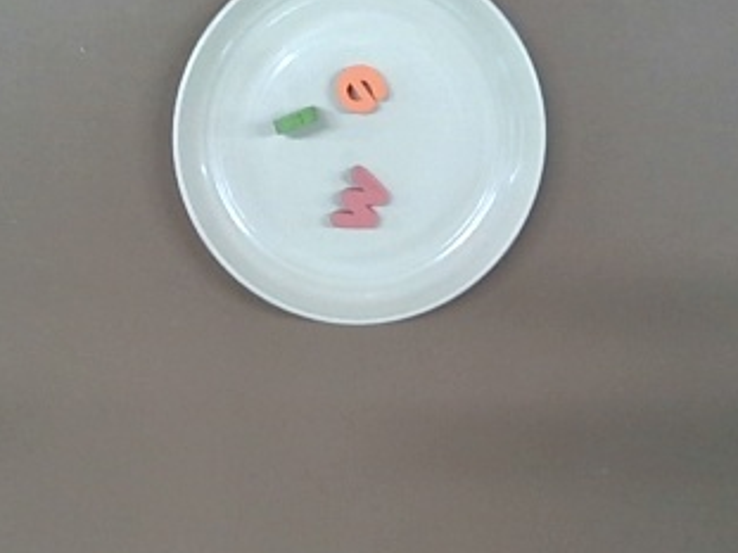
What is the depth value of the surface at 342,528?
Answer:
56.5 centimetres
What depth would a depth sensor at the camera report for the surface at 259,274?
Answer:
51.0 centimetres
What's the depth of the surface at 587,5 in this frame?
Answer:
50.4 centimetres
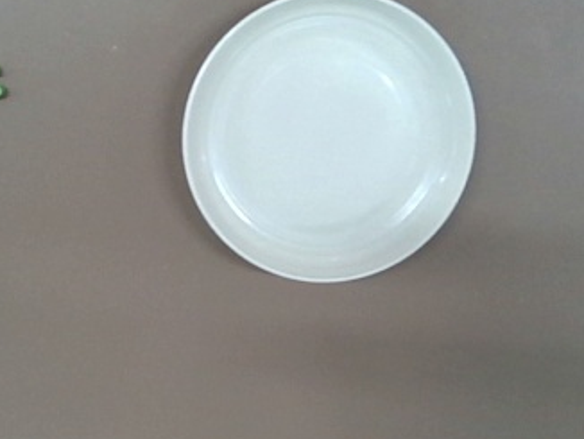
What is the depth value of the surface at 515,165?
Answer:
51.3 centimetres
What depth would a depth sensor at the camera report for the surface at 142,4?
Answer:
46.7 centimetres
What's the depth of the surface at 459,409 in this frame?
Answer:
55.3 centimetres
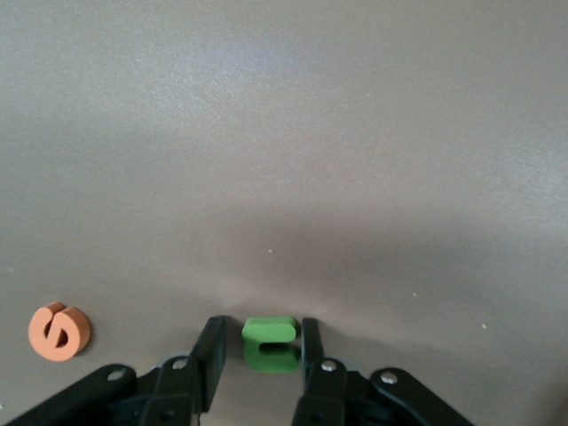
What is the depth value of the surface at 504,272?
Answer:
14.7 centimetres
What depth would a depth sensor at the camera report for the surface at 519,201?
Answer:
14.2 centimetres
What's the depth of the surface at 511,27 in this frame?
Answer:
13.5 centimetres
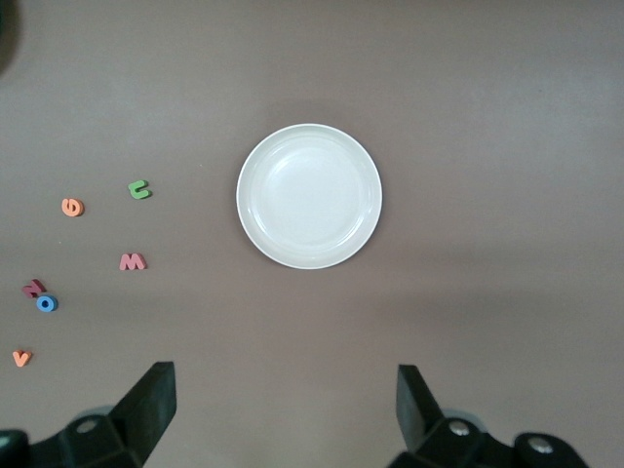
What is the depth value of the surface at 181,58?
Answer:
50.5 centimetres
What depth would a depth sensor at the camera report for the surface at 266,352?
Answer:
58.2 centimetres
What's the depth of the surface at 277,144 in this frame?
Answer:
51.4 centimetres
